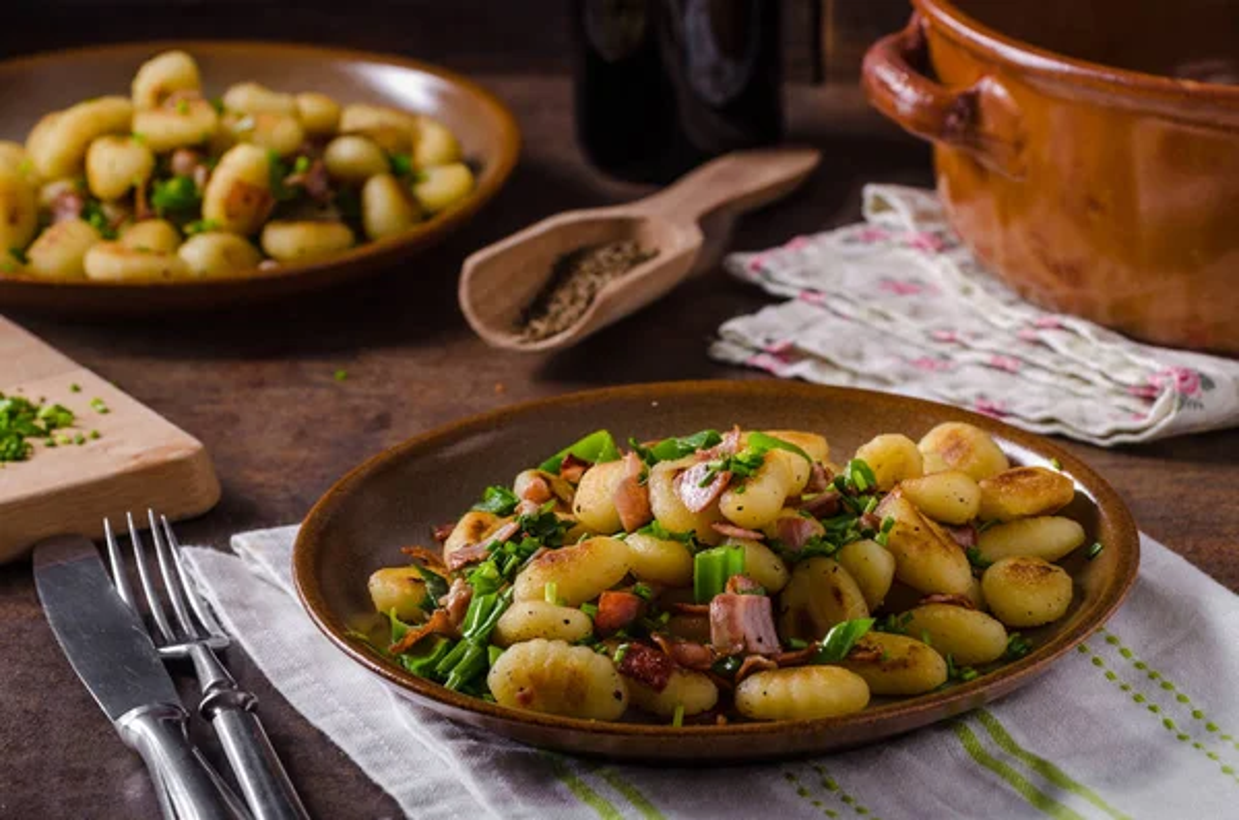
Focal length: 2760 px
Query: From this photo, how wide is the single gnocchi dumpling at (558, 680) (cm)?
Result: That'd be about 1.9 centimetres.
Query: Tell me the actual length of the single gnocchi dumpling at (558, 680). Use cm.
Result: I make the single gnocchi dumpling at (558, 680) about 3.7 centimetres.
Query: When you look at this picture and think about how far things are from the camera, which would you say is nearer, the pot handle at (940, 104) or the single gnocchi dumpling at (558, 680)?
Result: Looks like the single gnocchi dumpling.
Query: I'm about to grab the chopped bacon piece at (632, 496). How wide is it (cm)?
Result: roughly 1.1 centimetres
